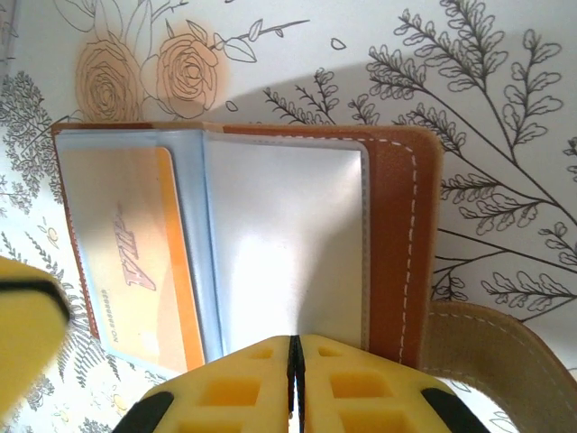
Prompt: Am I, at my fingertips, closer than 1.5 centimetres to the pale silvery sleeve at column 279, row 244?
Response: No

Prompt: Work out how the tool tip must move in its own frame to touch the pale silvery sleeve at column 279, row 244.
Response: Left: 0.4 centimetres / up: 2.4 centimetres / forward: 1.5 centimetres

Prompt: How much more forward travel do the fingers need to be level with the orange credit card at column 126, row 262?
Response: 4.9 centimetres

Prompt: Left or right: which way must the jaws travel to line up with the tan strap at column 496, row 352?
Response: Right

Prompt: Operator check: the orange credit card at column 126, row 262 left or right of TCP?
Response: Left

